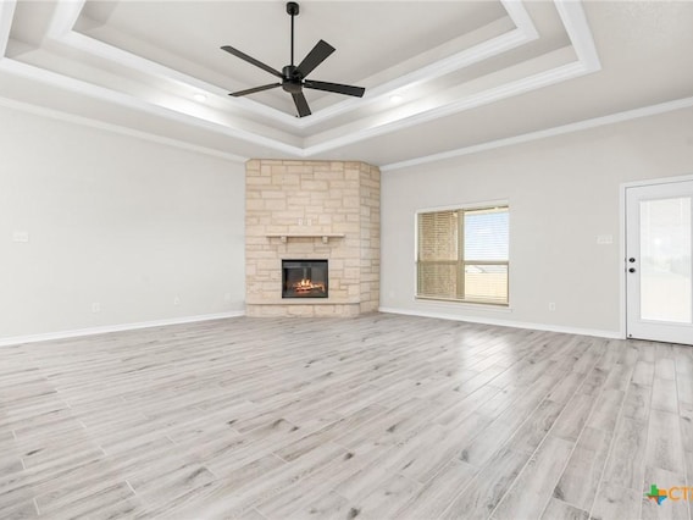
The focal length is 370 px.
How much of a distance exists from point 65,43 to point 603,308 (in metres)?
6.63

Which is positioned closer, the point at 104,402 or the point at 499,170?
the point at 104,402

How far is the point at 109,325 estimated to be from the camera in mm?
5144

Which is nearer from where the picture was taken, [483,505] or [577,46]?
[483,505]

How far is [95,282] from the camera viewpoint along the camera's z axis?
505cm

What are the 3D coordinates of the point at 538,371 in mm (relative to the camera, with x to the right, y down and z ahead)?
(1686, 978, 3161)

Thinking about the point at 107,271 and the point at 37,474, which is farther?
the point at 107,271

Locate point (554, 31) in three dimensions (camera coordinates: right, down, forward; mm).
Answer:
(1881, -2065, 3254)

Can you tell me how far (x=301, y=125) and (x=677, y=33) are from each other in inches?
170

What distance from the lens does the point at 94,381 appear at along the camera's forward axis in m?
3.08

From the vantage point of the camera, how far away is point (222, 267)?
20.9ft

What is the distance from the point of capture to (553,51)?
3572 mm

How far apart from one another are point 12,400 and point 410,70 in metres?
4.69

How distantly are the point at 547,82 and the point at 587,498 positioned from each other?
12.1 ft

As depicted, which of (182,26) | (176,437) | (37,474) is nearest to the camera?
(37,474)

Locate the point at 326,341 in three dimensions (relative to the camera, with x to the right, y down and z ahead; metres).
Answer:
(-0.24, 0.98, 4.47)

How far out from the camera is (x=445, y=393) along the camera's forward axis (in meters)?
2.66

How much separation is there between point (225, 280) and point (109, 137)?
8.67 ft

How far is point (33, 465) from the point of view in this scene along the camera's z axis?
71.6 inches

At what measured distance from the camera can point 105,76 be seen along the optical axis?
4.19m

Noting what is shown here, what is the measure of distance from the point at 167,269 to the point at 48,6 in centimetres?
340

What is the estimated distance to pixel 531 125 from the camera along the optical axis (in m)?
4.82

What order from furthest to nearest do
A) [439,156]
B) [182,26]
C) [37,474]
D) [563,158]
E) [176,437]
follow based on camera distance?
[439,156], [563,158], [182,26], [176,437], [37,474]
